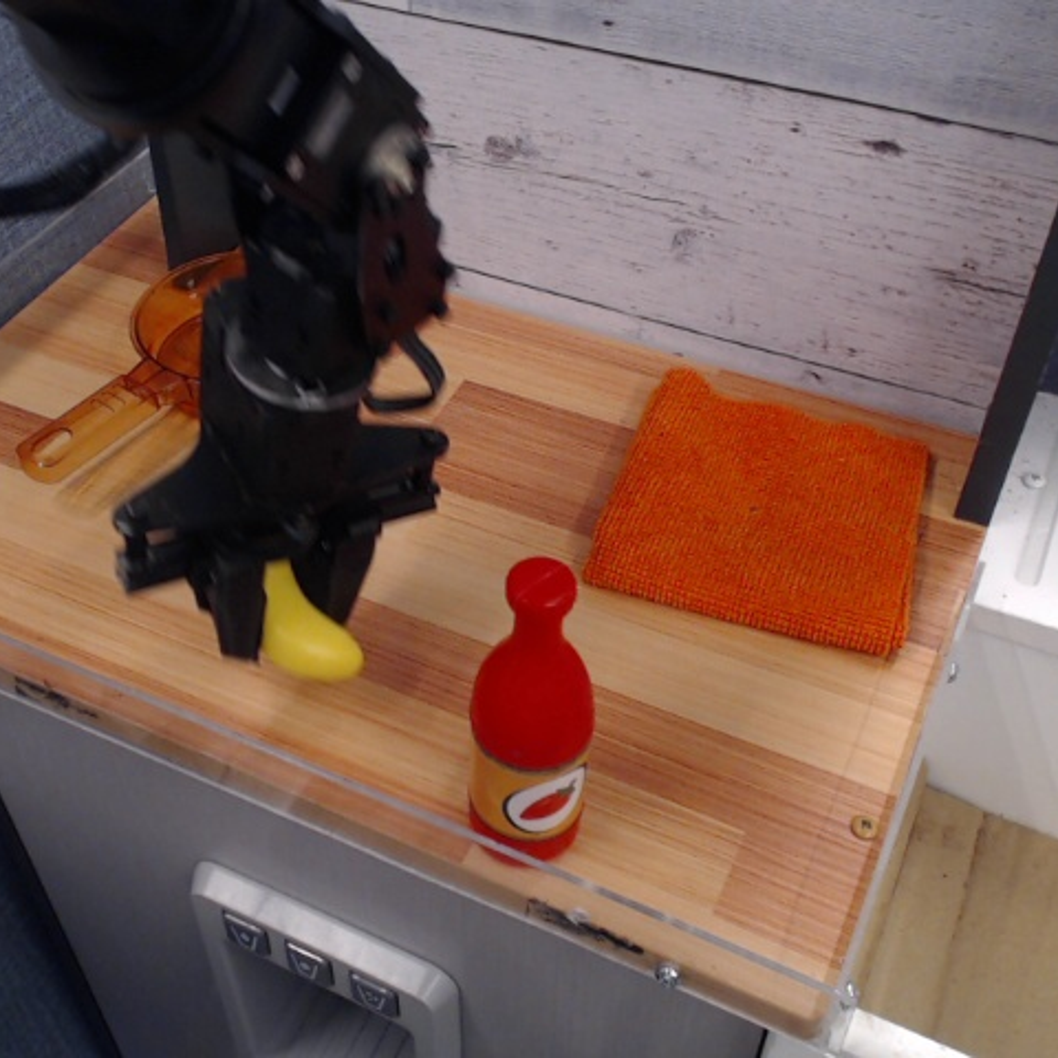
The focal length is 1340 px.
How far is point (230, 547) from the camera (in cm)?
38.0
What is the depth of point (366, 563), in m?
0.410
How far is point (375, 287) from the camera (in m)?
0.318
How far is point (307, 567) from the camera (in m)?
0.430
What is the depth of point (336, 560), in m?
0.407
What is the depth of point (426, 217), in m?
0.321
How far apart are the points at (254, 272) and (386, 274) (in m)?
0.035
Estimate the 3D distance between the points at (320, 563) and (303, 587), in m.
0.023
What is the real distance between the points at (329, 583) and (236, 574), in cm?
4.2
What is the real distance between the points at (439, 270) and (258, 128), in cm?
8.9
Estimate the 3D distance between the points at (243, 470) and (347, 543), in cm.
4.1
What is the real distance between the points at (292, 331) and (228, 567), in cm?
7.8
